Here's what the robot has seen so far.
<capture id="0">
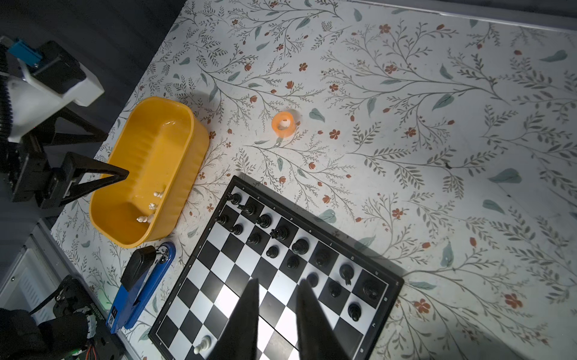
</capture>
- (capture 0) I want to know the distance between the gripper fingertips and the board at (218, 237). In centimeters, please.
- 25.9 cm.
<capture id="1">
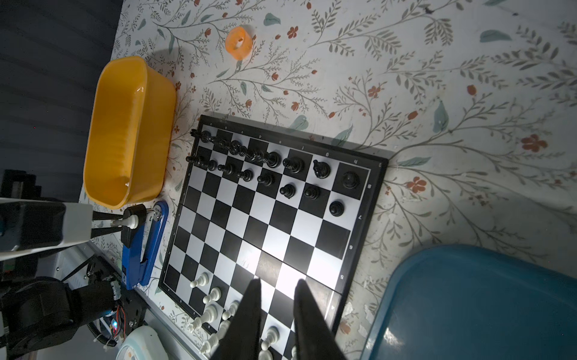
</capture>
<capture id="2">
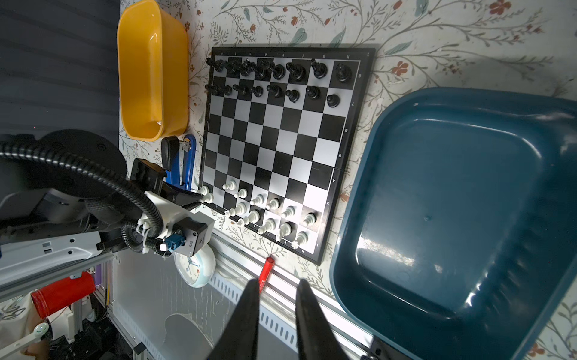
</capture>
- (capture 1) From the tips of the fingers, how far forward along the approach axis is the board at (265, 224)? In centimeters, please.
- 14.6 cm.
